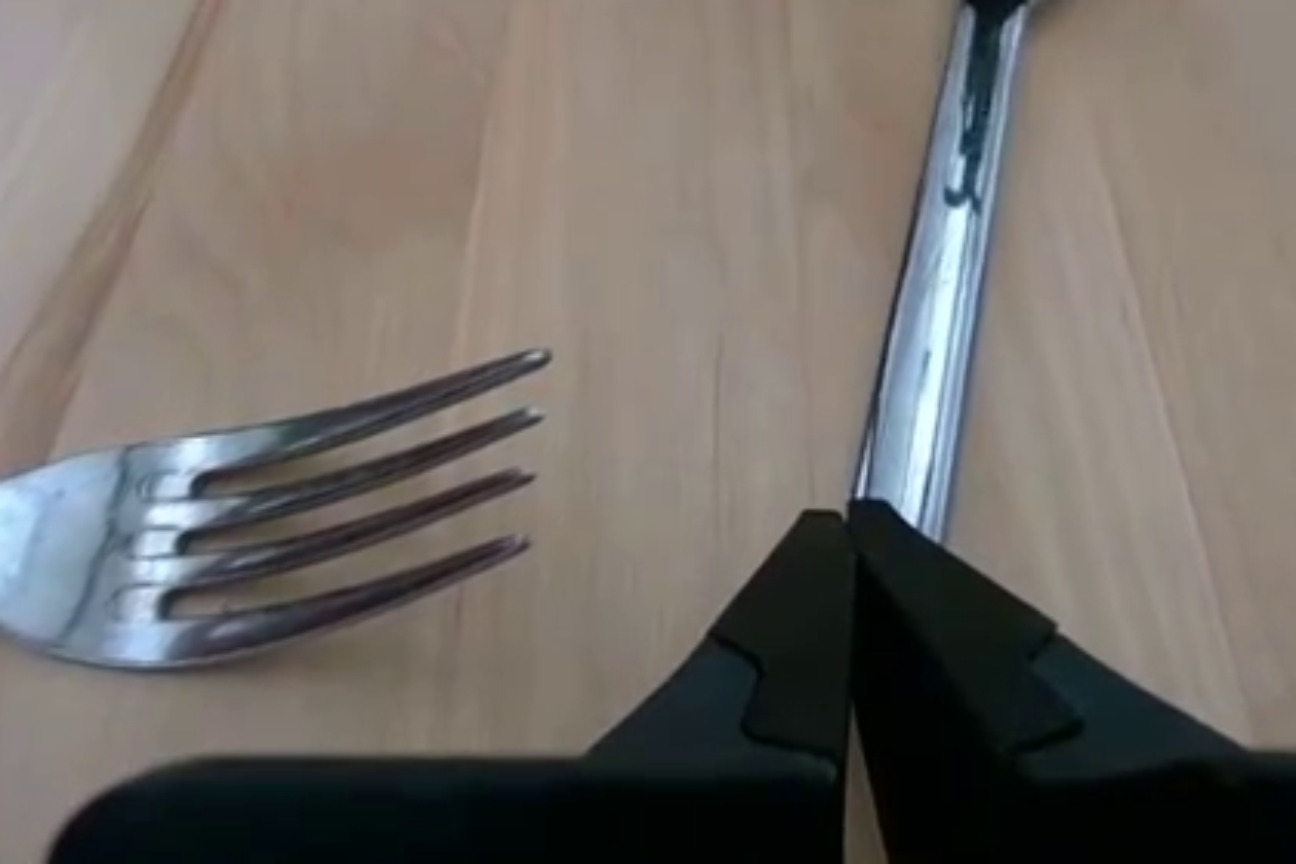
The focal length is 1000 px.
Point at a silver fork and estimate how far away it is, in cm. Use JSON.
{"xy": [69, 550], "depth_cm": 10.5}
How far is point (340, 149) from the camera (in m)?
0.134
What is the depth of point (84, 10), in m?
0.146
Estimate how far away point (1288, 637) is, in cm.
10.0
